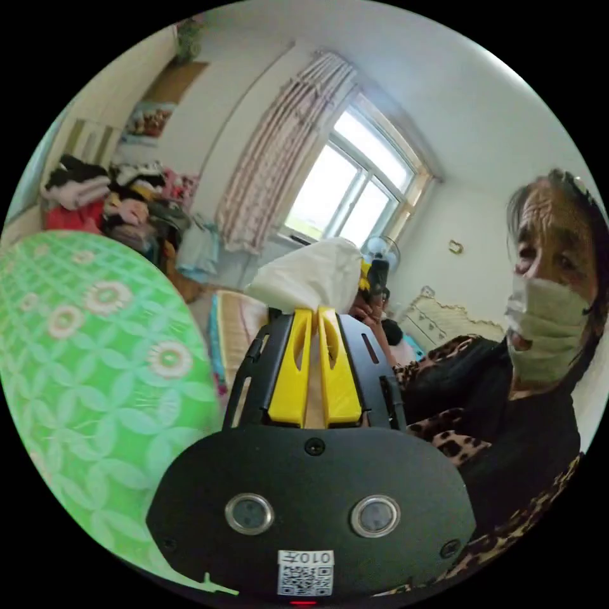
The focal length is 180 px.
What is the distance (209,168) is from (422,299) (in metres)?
3.040

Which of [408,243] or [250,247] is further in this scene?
[408,243]

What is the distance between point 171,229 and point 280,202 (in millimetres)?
1091

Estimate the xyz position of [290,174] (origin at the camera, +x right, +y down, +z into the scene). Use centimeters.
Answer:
(-16.2, -138.3, 150.2)

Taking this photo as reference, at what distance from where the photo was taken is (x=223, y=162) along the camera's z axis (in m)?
1.287

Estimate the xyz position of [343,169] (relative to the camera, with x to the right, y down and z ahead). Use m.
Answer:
(0.518, -1.951, 1.981)

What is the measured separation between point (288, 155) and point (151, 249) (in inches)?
60.72

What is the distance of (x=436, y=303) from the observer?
79.16 inches

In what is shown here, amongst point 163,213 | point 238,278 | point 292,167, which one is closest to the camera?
point 163,213

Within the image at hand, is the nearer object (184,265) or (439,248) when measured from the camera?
(184,265)

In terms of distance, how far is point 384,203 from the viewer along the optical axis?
254.2 centimetres

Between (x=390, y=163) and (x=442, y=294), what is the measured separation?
83.78 inches

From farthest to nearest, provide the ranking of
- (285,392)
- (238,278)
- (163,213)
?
(238,278)
(163,213)
(285,392)

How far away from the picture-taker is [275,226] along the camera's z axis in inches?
74.29

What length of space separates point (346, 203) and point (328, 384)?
2847mm

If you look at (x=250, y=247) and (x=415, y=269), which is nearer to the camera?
(x=250, y=247)

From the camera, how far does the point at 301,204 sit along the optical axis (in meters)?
2.094

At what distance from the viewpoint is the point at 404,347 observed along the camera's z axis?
60.25 inches

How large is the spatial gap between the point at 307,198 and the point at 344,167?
2.387 ft

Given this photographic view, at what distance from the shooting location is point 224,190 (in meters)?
1.455

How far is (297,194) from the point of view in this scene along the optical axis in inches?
70.76

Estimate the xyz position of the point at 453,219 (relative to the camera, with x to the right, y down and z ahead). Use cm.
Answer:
(219.9, -135.1, 188.9)

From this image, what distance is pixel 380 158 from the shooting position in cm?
192.1
